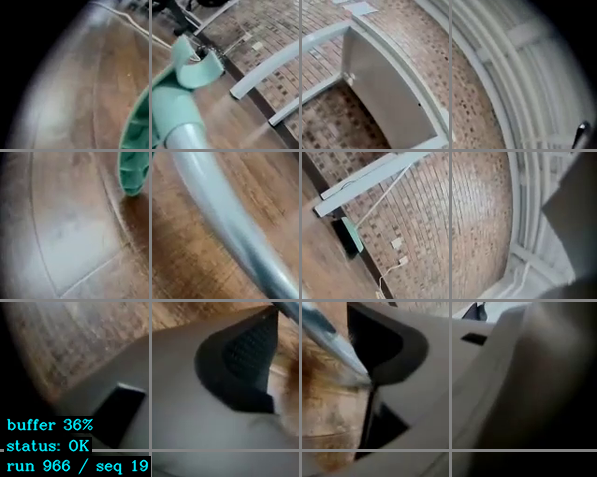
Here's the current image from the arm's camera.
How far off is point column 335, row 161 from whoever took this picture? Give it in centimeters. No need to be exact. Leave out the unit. 97
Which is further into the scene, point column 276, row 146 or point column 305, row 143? point column 305, row 143
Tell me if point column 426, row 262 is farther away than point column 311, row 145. yes
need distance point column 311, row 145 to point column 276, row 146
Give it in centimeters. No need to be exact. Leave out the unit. 45
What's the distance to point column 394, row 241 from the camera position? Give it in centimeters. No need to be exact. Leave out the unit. 114
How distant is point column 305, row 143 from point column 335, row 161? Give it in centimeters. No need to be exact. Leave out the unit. 27
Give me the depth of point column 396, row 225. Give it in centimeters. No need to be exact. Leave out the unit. 108
